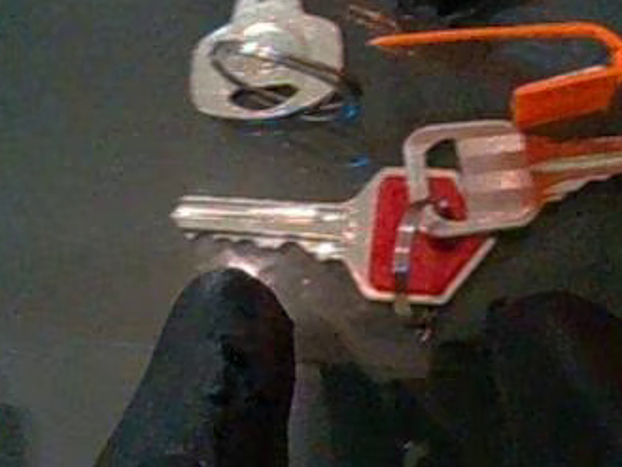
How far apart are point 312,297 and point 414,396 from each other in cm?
2.3

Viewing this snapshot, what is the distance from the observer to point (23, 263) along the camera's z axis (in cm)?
13.9

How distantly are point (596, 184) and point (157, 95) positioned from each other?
7.7 centimetres

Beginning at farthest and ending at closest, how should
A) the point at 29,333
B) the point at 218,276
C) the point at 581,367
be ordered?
the point at 29,333, the point at 218,276, the point at 581,367

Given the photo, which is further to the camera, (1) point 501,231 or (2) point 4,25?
(2) point 4,25

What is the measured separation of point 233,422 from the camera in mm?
71

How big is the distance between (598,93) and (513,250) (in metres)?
0.027

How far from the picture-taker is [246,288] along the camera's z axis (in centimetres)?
10.6

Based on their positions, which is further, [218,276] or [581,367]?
[218,276]

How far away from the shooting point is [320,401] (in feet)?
0.409

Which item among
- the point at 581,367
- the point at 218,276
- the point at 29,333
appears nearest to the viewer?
the point at 581,367

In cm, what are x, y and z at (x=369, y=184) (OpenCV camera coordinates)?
(1.0, -0.8, 12.4)

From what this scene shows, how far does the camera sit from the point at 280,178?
131mm

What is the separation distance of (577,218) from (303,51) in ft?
0.175

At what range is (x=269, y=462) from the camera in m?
0.076

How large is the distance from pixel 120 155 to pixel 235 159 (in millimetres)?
22

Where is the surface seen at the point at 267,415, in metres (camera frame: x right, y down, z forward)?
(-0.004, 0.019, 0.079)

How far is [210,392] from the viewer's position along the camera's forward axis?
0.234ft

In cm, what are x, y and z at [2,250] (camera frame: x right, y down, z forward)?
(-5.6, 0.3, 14.0)

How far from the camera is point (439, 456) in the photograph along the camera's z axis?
119mm

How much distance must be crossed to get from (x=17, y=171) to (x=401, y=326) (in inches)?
3.00

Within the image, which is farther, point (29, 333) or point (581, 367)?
point (29, 333)

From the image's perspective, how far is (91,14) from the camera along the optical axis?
0.146 meters
